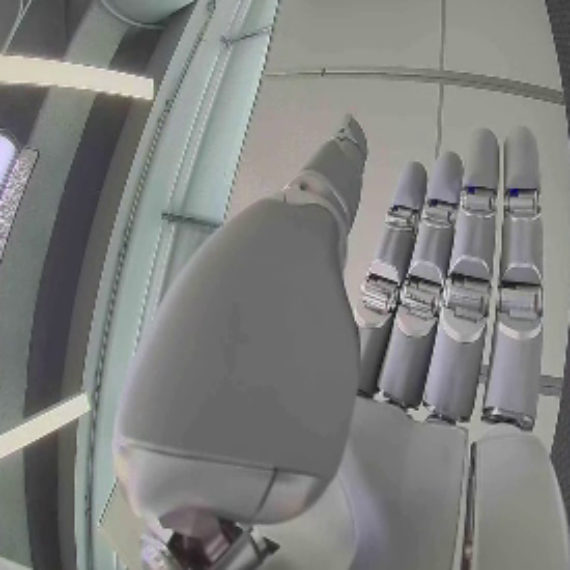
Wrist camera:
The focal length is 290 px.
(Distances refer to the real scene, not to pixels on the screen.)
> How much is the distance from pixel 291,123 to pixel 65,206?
157.9 cm
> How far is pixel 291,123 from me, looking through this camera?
107.6 cm
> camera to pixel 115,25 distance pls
143.2 cm
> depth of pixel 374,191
90.5 cm
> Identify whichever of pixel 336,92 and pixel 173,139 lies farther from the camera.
Pixel 173,139
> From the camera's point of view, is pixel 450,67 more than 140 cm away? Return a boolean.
False
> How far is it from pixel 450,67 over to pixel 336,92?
45.2 cm
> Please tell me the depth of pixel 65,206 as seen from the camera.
154.9 cm
